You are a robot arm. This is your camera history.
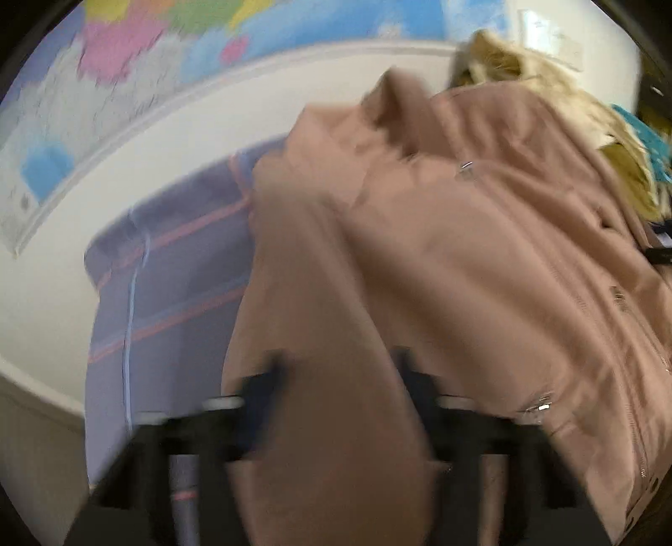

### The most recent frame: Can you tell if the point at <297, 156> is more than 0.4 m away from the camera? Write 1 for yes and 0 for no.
0

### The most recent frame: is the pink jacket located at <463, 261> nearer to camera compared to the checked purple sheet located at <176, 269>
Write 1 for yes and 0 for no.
1

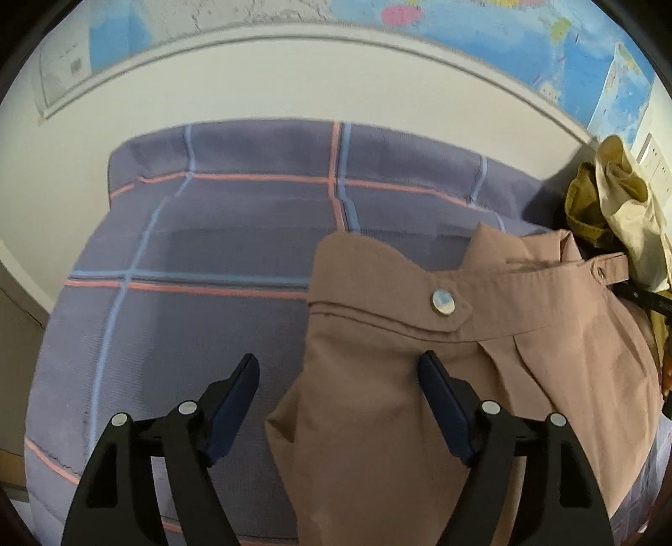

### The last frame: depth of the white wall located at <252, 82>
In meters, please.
The white wall located at <252, 82> has a depth from the camera of 0.184 m.

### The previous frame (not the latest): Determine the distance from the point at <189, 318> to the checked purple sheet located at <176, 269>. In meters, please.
The real-world distance between the point at <189, 318> and the checked purple sheet located at <176, 269> is approximately 0.069 m.

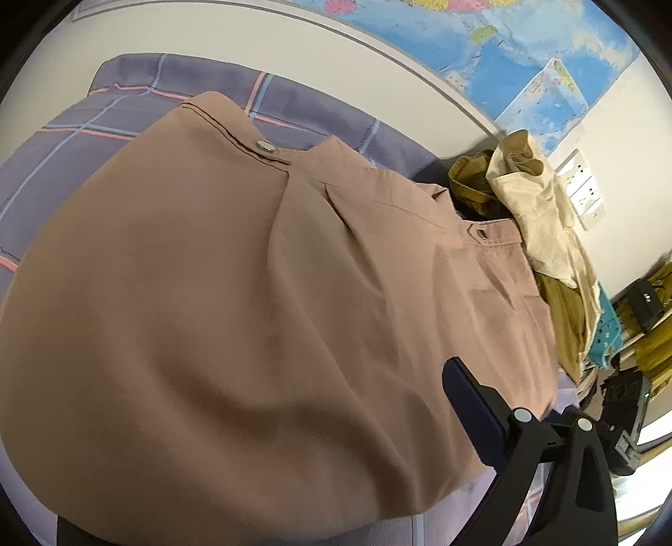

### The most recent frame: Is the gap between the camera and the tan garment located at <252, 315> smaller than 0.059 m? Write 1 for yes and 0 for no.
0

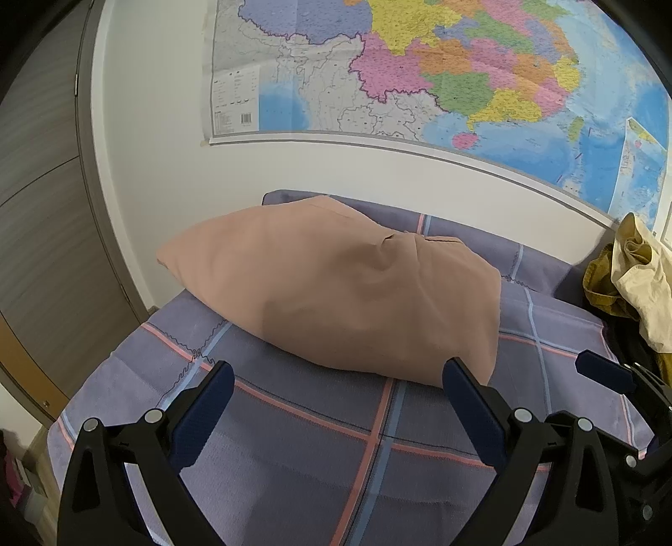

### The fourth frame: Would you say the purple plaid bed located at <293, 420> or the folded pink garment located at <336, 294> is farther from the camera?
When the purple plaid bed located at <293, 420> and the folded pink garment located at <336, 294> are compared by camera distance, the farther is the folded pink garment.

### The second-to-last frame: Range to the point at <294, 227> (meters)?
The camera sees the point at <294, 227> at a depth of 0.124 m.

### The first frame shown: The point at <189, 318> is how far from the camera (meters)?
The camera's distance to the point at <189, 318> comes out to 0.180 m.

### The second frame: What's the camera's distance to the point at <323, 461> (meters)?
Looking through the camera, the point at <323, 461> is about 0.080 m away.

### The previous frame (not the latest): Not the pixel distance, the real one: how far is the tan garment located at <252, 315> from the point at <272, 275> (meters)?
The distance of the tan garment located at <252, 315> from the point at <272, 275> is about 0.019 m.

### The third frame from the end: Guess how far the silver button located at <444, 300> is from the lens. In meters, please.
The silver button located at <444, 300> appears at a camera distance of 0.112 m.

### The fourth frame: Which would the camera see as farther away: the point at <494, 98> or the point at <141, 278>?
Depth comparison of the point at <494, 98> and the point at <141, 278>: the farther is the point at <141, 278>.

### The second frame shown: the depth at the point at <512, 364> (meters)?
Seen from the camera, the point at <512, 364> lies at a depth of 0.106 m.

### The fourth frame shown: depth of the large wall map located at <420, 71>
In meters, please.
Seen from the camera, the large wall map located at <420, 71> lies at a depth of 0.249 m.

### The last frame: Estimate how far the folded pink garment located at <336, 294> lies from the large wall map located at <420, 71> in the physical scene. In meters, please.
The folded pink garment located at <336, 294> lies at a distance from the large wall map located at <420, 71> of about 0.324 m.

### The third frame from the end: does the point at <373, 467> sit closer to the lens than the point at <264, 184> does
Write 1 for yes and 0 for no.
1

